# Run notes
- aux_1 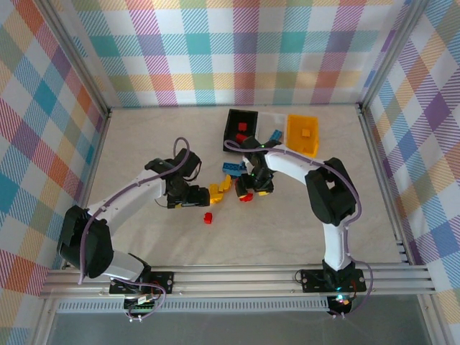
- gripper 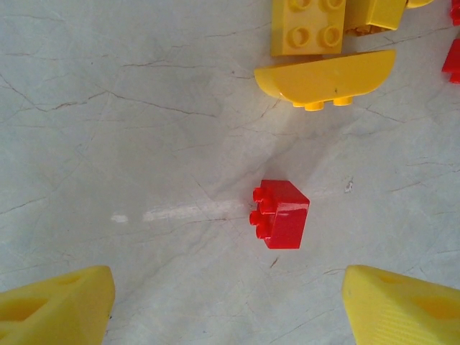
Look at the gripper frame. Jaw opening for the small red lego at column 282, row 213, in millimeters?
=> 33
